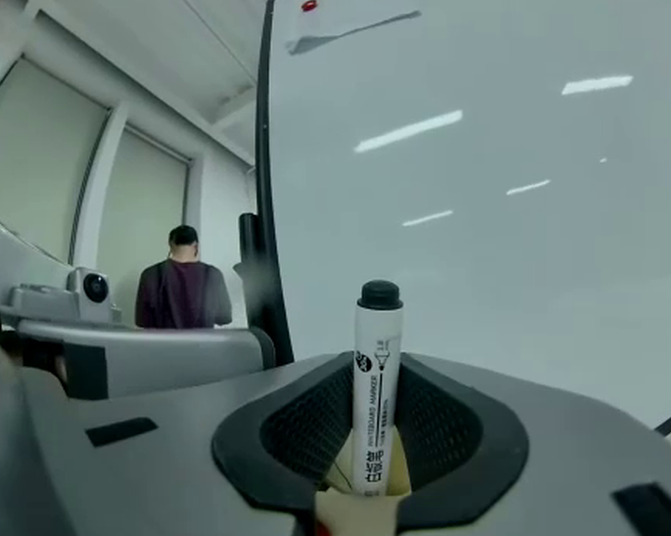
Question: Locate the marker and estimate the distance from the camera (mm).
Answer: (376, 380), 89 mm

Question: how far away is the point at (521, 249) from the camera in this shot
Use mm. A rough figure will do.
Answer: 158

